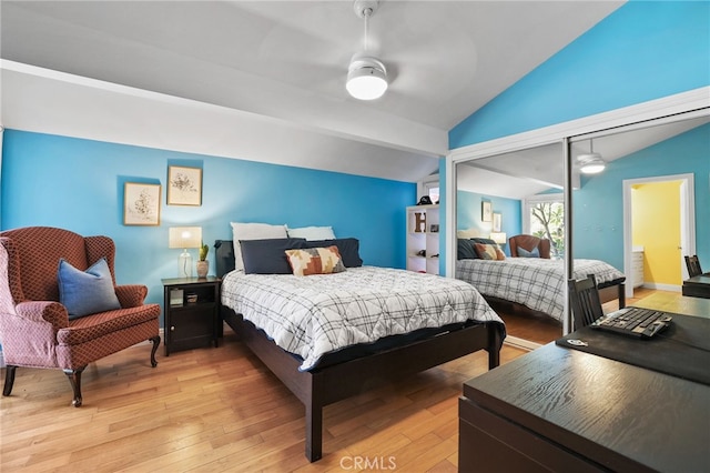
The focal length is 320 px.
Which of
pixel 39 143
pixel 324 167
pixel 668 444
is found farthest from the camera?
pixel 324 167

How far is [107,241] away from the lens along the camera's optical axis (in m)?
2.83

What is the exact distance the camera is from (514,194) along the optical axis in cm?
329

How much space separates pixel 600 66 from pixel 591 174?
2.77ft

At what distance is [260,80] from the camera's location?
254 cm

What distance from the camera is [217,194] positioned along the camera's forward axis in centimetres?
361

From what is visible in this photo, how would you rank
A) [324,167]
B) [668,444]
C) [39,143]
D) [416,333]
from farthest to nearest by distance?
[324,167]
[39,143]
[416,333]
[668,444]

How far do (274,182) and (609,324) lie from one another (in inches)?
141

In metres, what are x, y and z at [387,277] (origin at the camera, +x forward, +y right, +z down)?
(2.81, 0.29, 0.36)

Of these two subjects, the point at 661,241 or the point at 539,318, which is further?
the point at 539,318

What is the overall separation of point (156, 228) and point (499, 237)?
3.64 metres

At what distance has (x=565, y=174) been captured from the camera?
2775mm

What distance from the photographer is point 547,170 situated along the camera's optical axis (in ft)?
9.72

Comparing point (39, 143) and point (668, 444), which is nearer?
point (668, 444)

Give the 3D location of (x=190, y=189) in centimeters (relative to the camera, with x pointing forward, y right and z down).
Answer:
(344, -179, -51)

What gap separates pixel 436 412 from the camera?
2.01 m

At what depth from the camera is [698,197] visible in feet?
7.05

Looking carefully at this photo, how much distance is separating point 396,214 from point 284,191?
1.99 metres

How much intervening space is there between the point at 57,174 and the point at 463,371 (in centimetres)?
395

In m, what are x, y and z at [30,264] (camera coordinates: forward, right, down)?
(2.29, -2.35, 0.20)

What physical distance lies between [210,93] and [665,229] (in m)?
3.52

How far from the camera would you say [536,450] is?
0.58 meters
